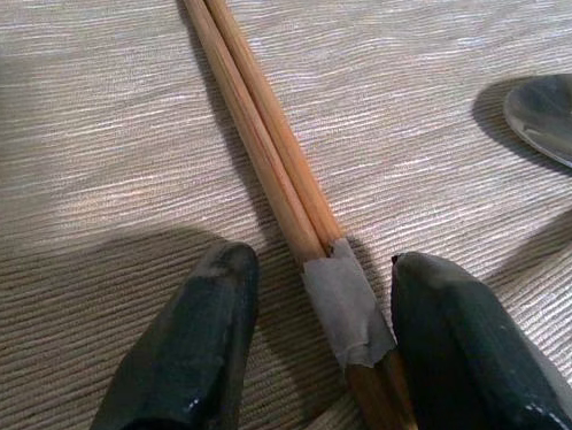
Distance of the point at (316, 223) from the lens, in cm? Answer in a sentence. Relative to the camera, the point at (316, 223) sits at a depth of 11.0 cm.
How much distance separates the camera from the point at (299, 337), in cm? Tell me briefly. The point at (299, 337) sits 10.2 cm from the camera.
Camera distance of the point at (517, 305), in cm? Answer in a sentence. In this image, the depth of the point at (517, 305) is roughly 10.3 cm.
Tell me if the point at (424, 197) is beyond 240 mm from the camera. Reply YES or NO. NO
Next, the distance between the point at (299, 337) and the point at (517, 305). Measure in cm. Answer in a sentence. The actual distance between the point at (299, 337) and the point at (517, 305) is close to 5.0 cm.
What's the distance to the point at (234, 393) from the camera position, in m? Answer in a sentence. The camera is separated from the point at (234, 393) by 0.068 m.
